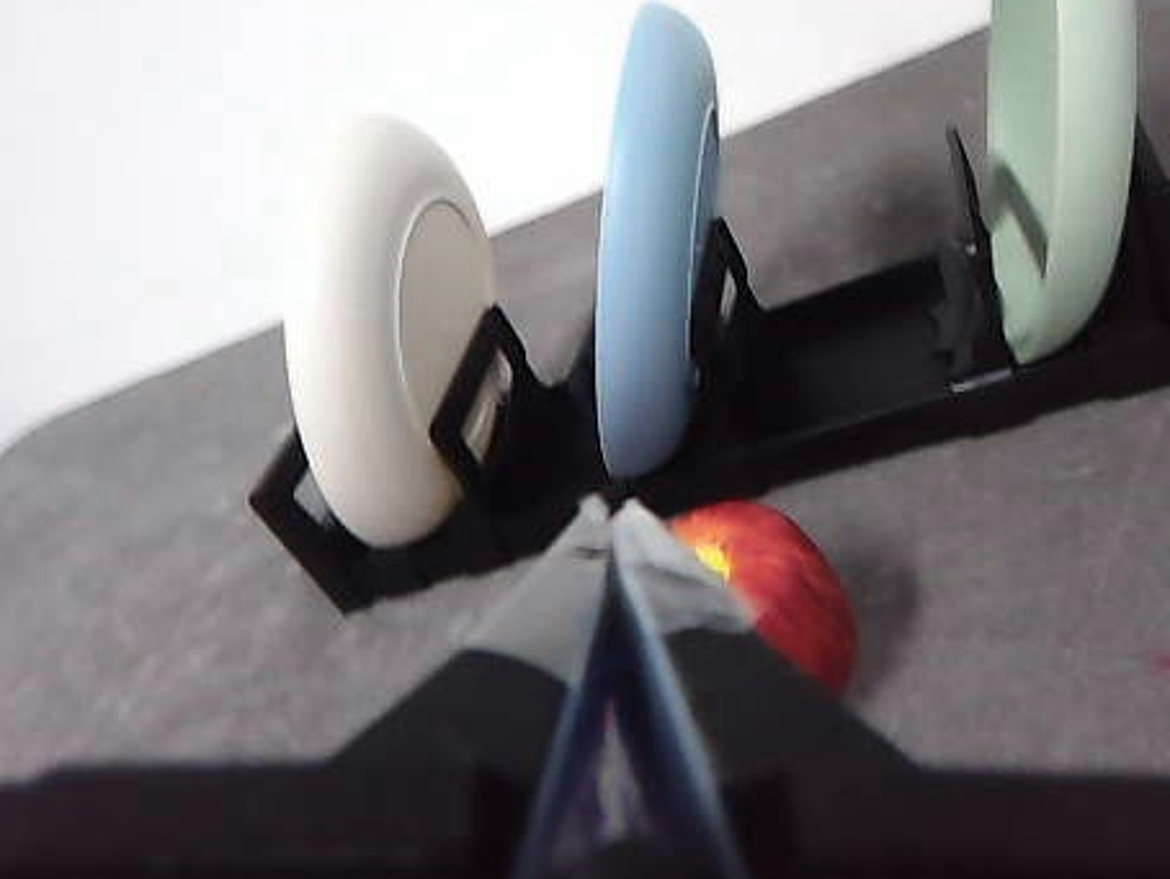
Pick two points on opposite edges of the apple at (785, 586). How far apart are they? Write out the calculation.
True size ≈ 6.4 cm
Edges: (716, 506), (854, 666)
Apparent size = √((854 − 716)² + (666 − 506)²) = 211 px
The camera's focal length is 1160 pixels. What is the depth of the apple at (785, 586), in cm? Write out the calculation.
Distance = focal length × true size / apparent size = 1160 × 6.4 / 211 = 35.2 cm
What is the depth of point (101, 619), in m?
0.687
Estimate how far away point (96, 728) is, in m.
0.588
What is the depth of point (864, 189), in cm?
64.9
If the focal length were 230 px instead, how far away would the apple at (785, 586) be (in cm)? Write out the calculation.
Distance = focal length × true size / apparent size = 230 × 6.4 / 211 = 7.0 cm
